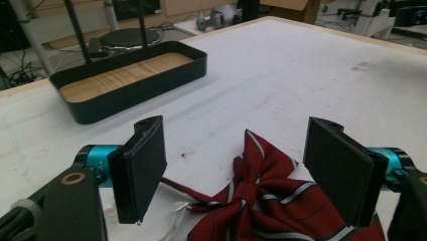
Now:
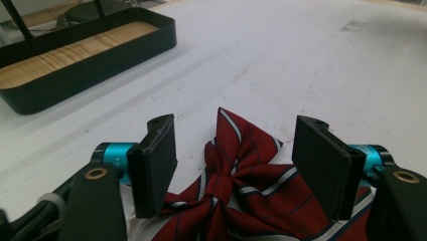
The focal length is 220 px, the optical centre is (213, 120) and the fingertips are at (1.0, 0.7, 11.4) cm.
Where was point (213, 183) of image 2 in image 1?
[241, 188]
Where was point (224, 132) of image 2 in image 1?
[250, 149]
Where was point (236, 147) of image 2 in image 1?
[260, 162]
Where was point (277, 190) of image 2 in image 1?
[293, 200]
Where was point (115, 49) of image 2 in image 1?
[156, 76]
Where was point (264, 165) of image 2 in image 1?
[283, 179]
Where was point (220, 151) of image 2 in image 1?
[247, 163]
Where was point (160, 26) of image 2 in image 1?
[194, 58]
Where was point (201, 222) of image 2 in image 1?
[232, 219]
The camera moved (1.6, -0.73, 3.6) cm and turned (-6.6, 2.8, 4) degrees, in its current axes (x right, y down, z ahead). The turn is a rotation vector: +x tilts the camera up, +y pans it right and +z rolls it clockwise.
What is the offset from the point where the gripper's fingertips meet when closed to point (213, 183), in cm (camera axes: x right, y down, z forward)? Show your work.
Same point in image 1: (241, 188)
Lens distortion: small
Corrected for the turn = (241, 188) rotated by (6.6, -2.8, -4) degrees = (233, 159)
Shift in y = 159 - 183 = -24 px
Pixels from centre = 159 - 120 = 39 px
Depth = (focal length * move down - pixels from centre * move ahead) / shift = (220 * (-0.73) - 39 * 3.6) / (-24) = (-160.6 - 140.4) / (-24) = -301 / (-24) = 12.5 cm
Right of the camera = (x - centre x) * depth / focal length = (213 - 213) * 12.5 / 220 = 0.0 cm
Down from the camera = (y - centre y) * depth / focal length = (183 - 120) * 12.5 / 220 = 3.6 cm
From the fingertips = (right, down, depth) - fingertips = (0.0, 3.6, 12.5) - (1.0, 0.7, 11.4) = (-1.0, 2.9, 1.1) cm
Would the fingertips close on that exact spot? no
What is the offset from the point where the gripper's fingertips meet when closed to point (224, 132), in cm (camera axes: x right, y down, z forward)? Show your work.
Same point in image 1: (250, 149)
Lens distortion: small
Corrected for the turn = (250, 149) rotated by (6.6, -2.8, -4) degrees = (240, 121)
Shift in x = 240 - 224 = 16 px
Pixels from centre = 240 - 213 = 27 px
Depth = (focal length * move right - pixels from centre * move ahead) / shift = (220 * 1.6 - 27 * 3.6) / 16 = (352 - 97.2) / 16 = 254.8 / 16 = 15.9 cm
Right of the camera = (x - centre x) * depth / focal length = (224 - 213) * 15.9 / 220 = 0.8 cm
Down from the camera = (y - centre y) * depth / focal length = (132 - 120) * 15.9 / 220 = 0.9 cm
From the fingertips = (right, down, depth) - fingertips = (0.8, 0.9, 15.9) - (1.0, 0.7, 11.4) = (-0.2, 0.2, 4.5) cm
Would the fingertips close on that exact spot? no
